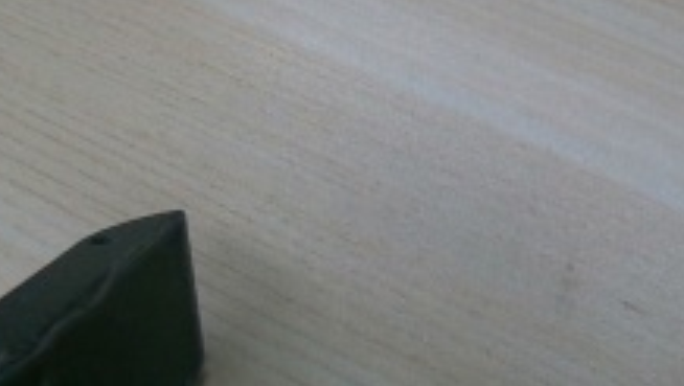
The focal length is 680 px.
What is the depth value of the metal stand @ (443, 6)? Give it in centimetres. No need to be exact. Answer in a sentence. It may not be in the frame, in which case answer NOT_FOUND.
NOT_FOUND
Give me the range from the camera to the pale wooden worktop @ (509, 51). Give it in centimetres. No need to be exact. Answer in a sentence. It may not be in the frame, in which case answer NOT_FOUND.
Seen from the camera, the pale wooden worktop @ (509, 51) lies at a depth of 13 cm.
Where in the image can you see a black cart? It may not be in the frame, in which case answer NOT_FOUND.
NOT_FOUND
